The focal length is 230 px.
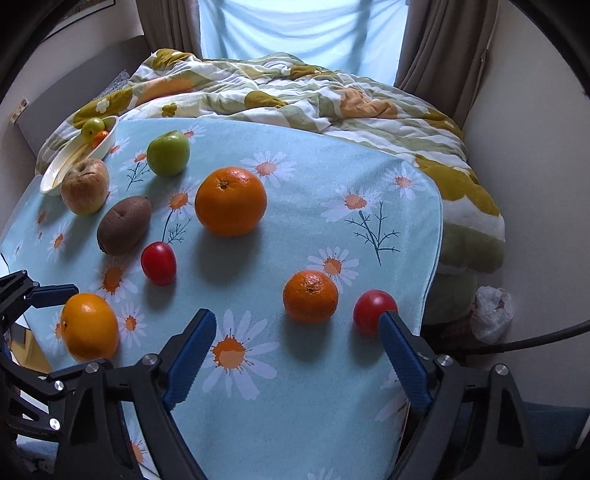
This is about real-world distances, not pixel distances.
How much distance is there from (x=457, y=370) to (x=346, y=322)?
0.10 m

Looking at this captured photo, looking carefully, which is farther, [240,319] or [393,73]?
[393,73]

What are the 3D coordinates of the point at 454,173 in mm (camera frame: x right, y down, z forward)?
(331, -163, 366)

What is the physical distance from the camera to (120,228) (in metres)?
0.15

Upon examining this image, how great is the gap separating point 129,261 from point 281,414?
0.601 ft

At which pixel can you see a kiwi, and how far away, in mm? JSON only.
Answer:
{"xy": [124, 225], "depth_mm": 154}

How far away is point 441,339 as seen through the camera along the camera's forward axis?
0.51m

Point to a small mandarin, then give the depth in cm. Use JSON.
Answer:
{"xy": [311, 295], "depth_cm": 13.4}

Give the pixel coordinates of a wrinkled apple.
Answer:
[85,191]

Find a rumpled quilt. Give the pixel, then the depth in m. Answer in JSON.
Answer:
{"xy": [295, 92], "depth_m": 0.715}

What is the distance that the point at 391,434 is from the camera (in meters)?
0.11

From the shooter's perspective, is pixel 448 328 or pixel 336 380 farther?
pixel 448 328

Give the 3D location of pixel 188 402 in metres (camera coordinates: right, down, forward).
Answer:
(-0.075, 0.106, 0.121)

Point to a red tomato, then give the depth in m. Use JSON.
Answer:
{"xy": [372, 308], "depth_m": 0.139}

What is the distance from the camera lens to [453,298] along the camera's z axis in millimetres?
429

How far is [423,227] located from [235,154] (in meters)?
0.22

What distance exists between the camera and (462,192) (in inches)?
13.18

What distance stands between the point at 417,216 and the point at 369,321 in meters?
0.12

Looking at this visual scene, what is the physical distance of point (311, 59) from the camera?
1.02 metres

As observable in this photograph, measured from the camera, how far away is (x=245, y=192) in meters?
0.16

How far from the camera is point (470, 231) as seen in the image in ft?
1.04

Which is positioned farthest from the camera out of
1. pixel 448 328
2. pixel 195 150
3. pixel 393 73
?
pixel 393 73

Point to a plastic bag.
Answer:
[492, 314]
